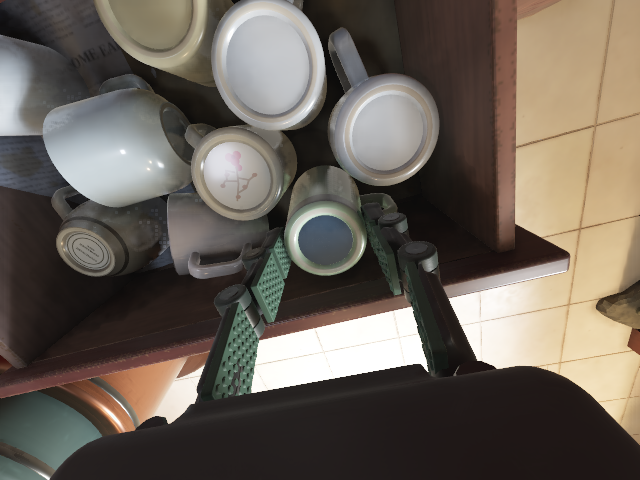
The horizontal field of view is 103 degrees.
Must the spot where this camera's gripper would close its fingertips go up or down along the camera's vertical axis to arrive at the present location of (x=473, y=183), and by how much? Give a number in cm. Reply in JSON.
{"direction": "up", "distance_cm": 4.1}

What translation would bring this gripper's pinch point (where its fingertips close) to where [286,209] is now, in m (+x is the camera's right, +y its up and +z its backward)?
(-0.044, 0.038, -0.133)

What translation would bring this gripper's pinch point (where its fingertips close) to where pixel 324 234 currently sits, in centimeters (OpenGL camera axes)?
(-0.1, 0.6, 0.0)

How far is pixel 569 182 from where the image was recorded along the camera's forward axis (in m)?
0.722

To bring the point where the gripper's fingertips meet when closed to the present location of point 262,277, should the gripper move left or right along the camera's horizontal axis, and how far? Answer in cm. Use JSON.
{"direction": "left", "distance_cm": 3.3}

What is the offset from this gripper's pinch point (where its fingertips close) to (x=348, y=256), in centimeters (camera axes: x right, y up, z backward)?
(1.6, -0.9, -0.6)

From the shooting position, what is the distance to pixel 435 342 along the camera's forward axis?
6.7cm

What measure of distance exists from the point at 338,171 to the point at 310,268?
10.4 centimetres

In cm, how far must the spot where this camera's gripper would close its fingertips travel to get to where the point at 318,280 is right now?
4.5

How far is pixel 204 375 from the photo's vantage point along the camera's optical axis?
0.080 meters

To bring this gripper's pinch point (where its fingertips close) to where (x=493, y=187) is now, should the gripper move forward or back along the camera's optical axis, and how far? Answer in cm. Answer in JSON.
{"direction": "back", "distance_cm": 1.8}

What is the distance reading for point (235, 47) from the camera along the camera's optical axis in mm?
163

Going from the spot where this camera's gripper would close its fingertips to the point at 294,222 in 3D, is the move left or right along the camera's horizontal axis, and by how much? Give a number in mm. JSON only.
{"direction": "left", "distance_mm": 20}

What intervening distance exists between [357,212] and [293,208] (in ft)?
0.147

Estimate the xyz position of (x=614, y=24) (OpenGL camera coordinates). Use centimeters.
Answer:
(66.4, 48.6, -57.4)

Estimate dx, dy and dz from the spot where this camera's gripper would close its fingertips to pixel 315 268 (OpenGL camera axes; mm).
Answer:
(-7, -18, -9)

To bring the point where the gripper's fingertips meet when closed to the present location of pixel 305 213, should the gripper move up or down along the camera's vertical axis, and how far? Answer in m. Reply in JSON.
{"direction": "up", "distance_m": 0.019}

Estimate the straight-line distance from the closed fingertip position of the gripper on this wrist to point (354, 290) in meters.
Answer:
0.041

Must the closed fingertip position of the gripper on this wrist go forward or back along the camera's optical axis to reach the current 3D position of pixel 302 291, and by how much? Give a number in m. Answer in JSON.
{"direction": "forward", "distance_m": 0.026}
